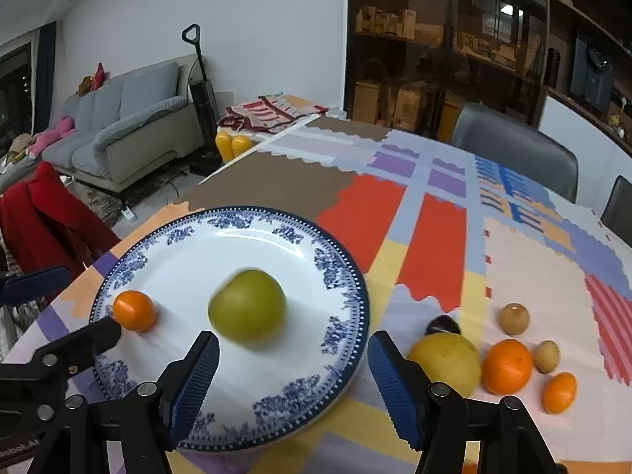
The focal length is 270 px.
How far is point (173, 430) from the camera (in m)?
0.061
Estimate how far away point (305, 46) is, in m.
1.164
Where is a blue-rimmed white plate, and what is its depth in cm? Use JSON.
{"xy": [272, 231], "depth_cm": 24.5}
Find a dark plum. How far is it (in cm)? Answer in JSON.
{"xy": [443, 325], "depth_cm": 15.9}
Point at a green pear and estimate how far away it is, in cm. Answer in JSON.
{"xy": [246, 309], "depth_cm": 15.1}
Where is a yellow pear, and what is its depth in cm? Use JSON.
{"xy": [445, 366], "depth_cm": 11.8}
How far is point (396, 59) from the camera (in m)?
0.900
